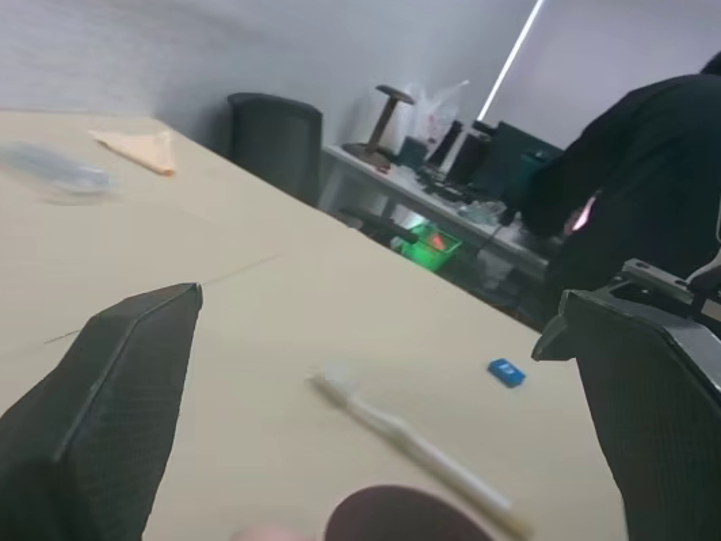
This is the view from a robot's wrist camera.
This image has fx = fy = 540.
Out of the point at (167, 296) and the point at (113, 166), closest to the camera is the point at (167, 296).
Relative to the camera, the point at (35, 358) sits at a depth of 33 cm.
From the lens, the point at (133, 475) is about 7 cm away.
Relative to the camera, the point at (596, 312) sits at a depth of 9 cm.
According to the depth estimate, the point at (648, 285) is 27 cm from the camera.
